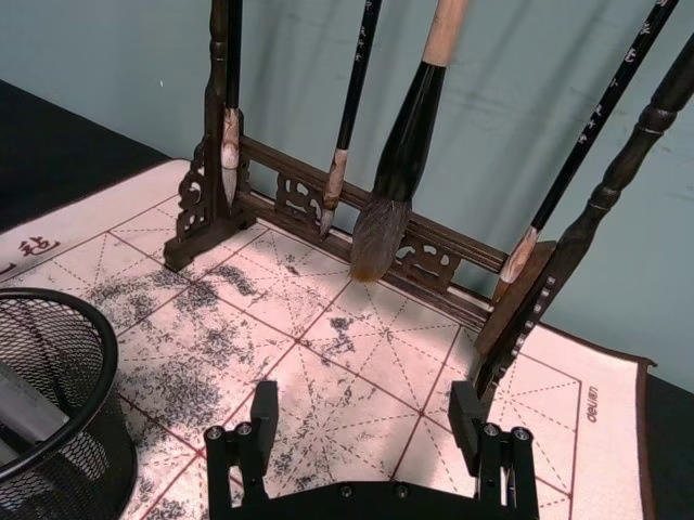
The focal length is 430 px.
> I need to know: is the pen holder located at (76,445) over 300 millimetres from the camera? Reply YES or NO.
NO.
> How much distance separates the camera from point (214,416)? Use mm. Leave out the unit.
255
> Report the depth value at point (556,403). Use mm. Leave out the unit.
308
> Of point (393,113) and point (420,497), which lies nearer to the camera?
point (420,497)
